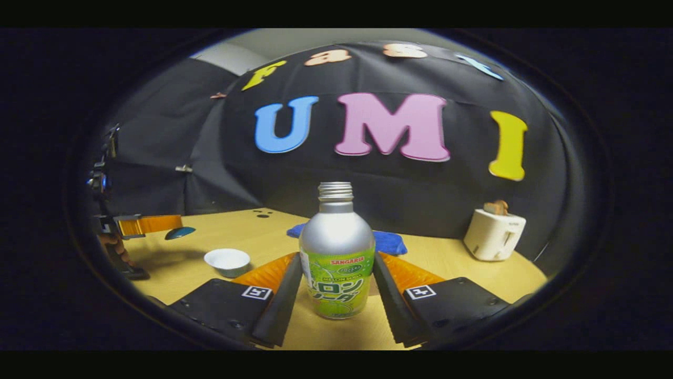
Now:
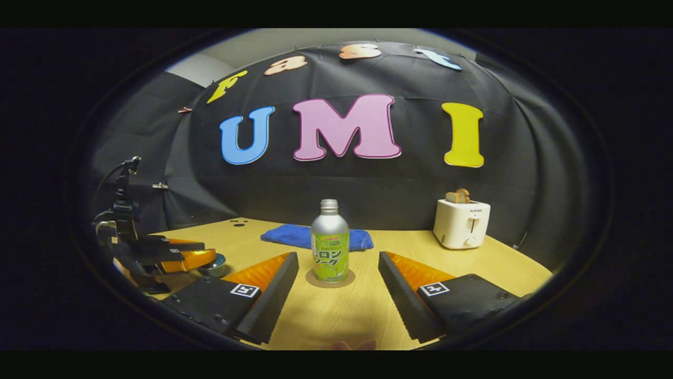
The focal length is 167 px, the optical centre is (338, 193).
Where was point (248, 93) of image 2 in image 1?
[288, 82]
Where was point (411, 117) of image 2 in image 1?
[461, 121]
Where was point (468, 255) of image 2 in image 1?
[494, 267]
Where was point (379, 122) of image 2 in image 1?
[430, 123]
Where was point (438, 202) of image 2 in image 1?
[475, 211]
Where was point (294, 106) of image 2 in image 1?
[340, 98]
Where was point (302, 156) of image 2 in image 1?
[344, 150]
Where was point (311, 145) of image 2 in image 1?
[356, 139]
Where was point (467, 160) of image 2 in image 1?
[509, 172]
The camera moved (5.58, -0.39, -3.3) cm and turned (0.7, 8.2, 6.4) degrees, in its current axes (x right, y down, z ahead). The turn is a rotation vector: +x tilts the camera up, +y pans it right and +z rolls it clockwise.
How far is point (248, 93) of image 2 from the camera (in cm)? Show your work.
Match in image 1: (288, 82)
Lens distortion: too large to triangulate
Depth by eye ≈ 54.4 cm
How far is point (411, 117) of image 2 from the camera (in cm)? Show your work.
Match in image 1: (461, 121)
Lens distortion: too large to triangulate
Depth by eye ≈ 48.6 cm
